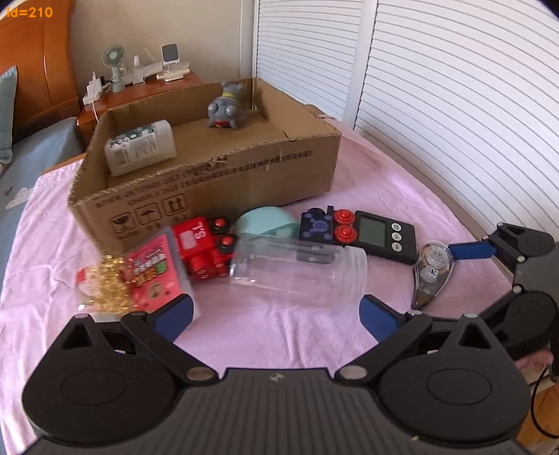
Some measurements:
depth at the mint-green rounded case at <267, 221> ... 23 centimeters
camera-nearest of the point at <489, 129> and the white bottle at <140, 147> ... the white bottle at <140, 147>
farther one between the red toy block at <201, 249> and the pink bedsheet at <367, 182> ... the pink bedsheet
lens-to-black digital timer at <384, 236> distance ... 24 centimeters
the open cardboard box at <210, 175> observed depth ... 20 centimeters
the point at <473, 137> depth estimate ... 36 centimeters
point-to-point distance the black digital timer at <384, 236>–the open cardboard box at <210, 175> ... 17 centimeters
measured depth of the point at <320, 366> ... 17 centimeters
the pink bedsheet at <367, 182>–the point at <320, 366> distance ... 23 centimeters
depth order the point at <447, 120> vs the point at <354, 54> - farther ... the point at <354, 54>
